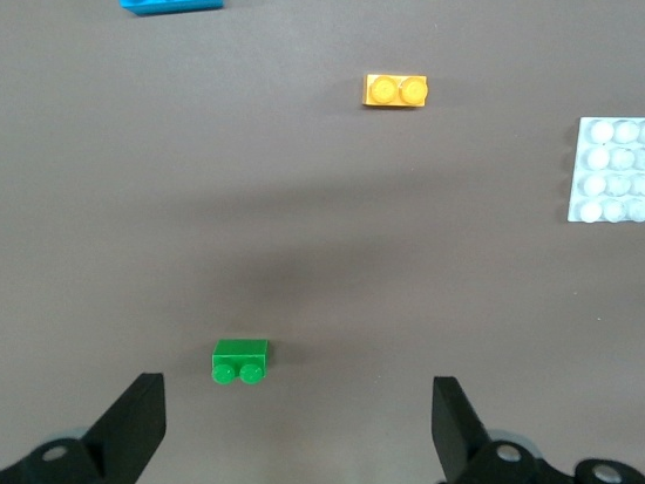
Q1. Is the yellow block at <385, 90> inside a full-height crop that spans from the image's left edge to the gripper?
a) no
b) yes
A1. a

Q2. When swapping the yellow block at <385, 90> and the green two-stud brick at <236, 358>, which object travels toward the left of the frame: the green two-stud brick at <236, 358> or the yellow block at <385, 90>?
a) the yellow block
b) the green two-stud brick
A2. a

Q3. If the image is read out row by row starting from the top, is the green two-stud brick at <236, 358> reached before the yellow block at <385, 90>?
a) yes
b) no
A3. b

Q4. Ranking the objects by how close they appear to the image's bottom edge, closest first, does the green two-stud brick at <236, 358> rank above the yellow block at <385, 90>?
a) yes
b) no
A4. a

